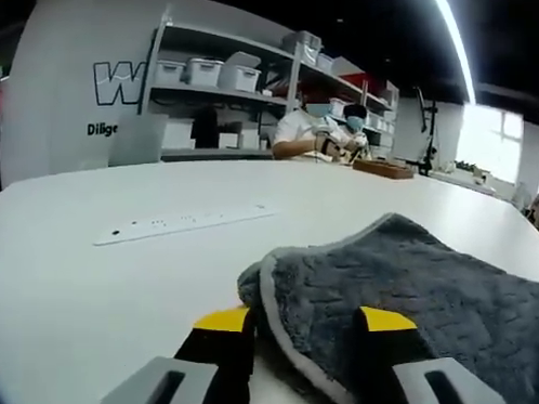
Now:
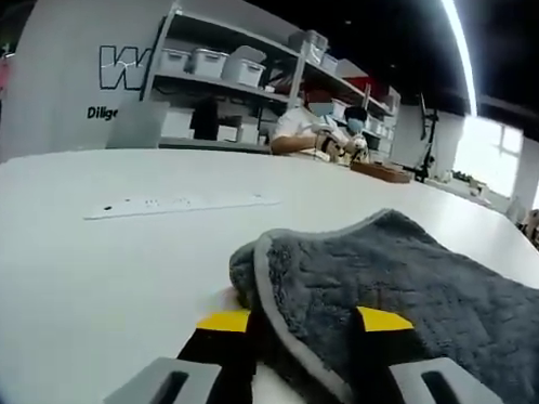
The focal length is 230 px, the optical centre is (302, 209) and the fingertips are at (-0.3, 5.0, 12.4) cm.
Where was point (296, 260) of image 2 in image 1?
[300, 277]
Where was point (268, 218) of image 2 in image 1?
[272, 230]
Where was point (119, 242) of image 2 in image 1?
[129, 264]
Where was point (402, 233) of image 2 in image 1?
[405, 236]
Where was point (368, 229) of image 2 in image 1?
[371, 236]
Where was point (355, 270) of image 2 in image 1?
[358, 281]
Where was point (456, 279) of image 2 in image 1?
[459, 281]
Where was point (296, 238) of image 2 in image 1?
[299, 255]
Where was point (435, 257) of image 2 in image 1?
[438, 259]
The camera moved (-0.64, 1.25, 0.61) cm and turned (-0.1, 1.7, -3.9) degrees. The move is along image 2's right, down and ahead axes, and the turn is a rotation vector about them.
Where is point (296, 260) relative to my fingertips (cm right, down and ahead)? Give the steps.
In image 1: (300, 277)
Lens distortion: too large to triangulate
Estimated depth: about 14.2 cm
Right of the camera = (x - centre x) * depth / focal length = (296 - 302) * 14.2 / 230 = -0.4 cm
Down from the camera = (y - centre y) * depth / focal length = (260 - 209) * 14.2 / 230 = 3.1 cm
From the fingertips = (right, down, depth) - fingertips = (-0.4, 3.1, 14.2) - (-0.3, 5.0, 12.4) = (-0.1, -1.9, 1.8) cm
Would closing now pinch that exact spot? no
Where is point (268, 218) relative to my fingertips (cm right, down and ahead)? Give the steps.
In image 1: (272, 230)
Lens distortion: small
Corrected for the turn = (272, 230) rotated by (0.1, -1.7, 3.9) degrees = (264, 227)
Disparity in y = 227 - 218 = 9 px, too small to triangulate
Estimated depth: about 28.5 cm
Right of the camera = (x - centre x) * depth / focal length = (268 - 302) * 28.5 / 230 = -4.2 cm
Down from the camera = (y - centre y) * depth / focal length = (218 - 209) * 28.5 / 230 = 1.1 cm
From the fingertips = (right, down, depth) - fingertips = (-4.2, 1.1, 28.5) - (-0.3, 5.0, 12.4) = (-3.9, -3.9, 16.1) cm
Would closing now pinch that exact spot? no
